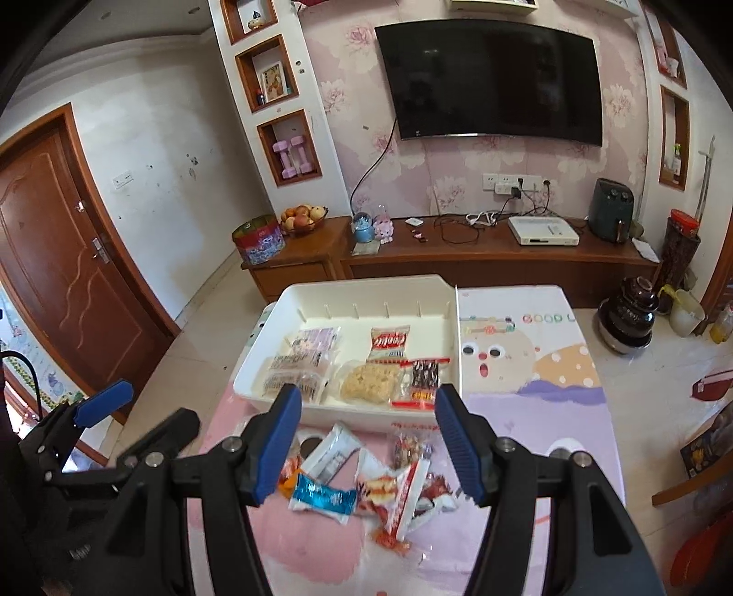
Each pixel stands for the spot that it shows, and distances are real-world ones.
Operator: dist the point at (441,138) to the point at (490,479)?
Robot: 147.8 centimeters
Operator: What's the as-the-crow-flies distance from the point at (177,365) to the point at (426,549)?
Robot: 195.8 centimeters
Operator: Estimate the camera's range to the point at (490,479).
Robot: 6.5 centimeters
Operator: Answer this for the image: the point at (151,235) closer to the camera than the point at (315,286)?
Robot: no
